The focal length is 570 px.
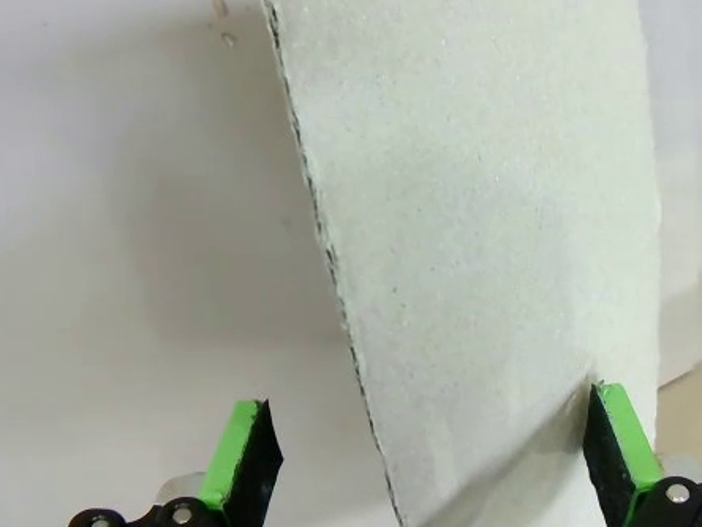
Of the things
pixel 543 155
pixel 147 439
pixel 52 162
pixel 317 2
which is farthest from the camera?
pixel 147 439

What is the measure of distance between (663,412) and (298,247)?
0.782 feet

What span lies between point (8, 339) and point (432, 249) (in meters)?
0.205

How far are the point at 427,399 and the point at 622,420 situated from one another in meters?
0.047

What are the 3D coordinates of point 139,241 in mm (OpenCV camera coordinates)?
(-87, -8, 227)

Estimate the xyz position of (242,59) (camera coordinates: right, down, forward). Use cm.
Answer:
(-4.4, -8.0, 21.5)

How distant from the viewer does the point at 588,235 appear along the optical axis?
0.133 meters

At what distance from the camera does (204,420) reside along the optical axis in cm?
25.8

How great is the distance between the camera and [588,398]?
145 millimetres

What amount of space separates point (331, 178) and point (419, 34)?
3.3 cm

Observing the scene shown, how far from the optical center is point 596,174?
0.130 meters

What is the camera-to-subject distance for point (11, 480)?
0.796 ft

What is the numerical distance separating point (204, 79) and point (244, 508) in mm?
166

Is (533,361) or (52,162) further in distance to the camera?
(52,162)

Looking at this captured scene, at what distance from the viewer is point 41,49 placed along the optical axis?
193 mm

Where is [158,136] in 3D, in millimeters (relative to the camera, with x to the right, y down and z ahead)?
(-77, -49, 216)

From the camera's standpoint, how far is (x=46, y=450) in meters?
0.243

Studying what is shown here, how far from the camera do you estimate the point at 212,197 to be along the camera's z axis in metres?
0.229

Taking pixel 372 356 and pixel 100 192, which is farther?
pixel 100 192

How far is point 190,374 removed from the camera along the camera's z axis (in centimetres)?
25.0

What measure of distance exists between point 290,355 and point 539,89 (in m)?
0.177

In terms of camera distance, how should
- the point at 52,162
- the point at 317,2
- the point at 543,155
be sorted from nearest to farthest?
the point at 317,2, the point at 543,155, the point at 52,162
